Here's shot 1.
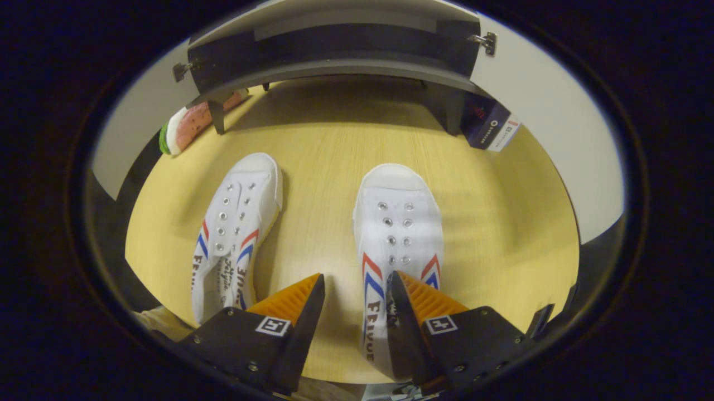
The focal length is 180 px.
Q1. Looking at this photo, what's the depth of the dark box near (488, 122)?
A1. 186 millimetres

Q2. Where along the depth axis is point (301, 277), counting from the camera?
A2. 152 millimetres

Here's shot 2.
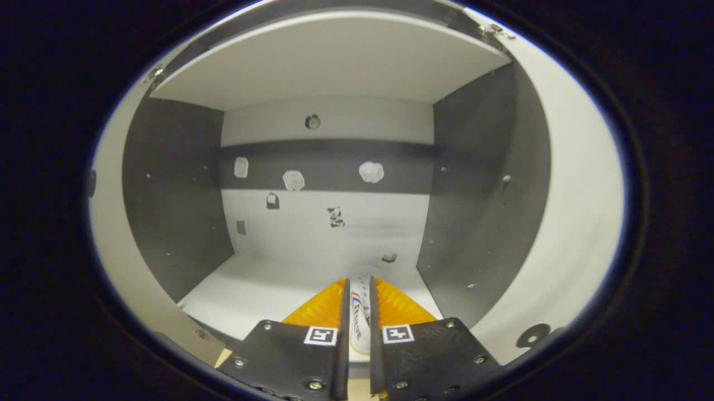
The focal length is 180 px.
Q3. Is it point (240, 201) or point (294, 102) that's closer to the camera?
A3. Point (294, 102)

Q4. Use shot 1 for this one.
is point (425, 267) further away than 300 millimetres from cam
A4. No

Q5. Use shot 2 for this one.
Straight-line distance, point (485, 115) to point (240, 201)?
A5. 502 millimetres

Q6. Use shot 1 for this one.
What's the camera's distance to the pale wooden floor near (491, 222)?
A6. 176 millimetres

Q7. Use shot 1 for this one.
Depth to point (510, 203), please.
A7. 188 millimetres

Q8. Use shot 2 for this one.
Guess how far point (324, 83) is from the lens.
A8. 240 millimetres

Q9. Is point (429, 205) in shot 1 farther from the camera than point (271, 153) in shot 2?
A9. No

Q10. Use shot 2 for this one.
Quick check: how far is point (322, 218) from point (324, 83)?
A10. 308 millimetres

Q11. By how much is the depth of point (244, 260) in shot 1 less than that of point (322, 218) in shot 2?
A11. 263 millimetres

